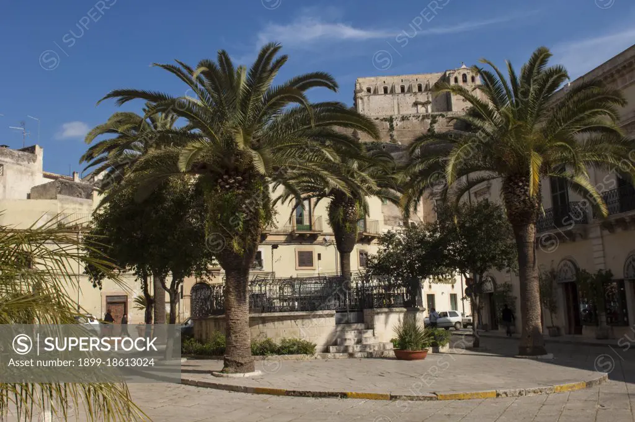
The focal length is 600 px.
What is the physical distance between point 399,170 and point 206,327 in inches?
343

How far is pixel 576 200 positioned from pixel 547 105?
13119 millimetres

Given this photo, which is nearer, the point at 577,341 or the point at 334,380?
the point at 334,380

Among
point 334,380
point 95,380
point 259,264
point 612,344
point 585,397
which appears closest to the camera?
point 95,380

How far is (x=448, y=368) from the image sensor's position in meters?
15.6

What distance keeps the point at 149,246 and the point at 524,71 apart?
1272 cm

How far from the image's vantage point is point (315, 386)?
1274 cm

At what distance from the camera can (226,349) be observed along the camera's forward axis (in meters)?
15.1

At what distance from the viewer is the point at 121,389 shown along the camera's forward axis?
3.28 m

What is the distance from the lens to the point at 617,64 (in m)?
26.8

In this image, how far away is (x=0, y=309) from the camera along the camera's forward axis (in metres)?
3.02

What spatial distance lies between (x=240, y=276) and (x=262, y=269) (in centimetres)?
2861

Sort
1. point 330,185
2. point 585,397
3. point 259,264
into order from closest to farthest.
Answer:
point 585,397
point 330,185
point 259,264

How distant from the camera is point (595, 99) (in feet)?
55.7

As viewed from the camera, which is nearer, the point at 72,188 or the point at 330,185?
the point at 330,185

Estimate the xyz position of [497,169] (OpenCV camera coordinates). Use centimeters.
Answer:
(559, -128, 1881)

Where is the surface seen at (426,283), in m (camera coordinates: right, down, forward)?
(9.74, 6.43, 53.78)

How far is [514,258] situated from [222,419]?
57.0 ft

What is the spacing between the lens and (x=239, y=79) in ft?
48.8

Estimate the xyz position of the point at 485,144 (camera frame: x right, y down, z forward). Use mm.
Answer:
(5017, -1975, 18078)

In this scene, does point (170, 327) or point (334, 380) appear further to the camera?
point (170, 327)

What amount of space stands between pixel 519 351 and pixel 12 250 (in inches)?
706

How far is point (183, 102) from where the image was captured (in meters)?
14.3
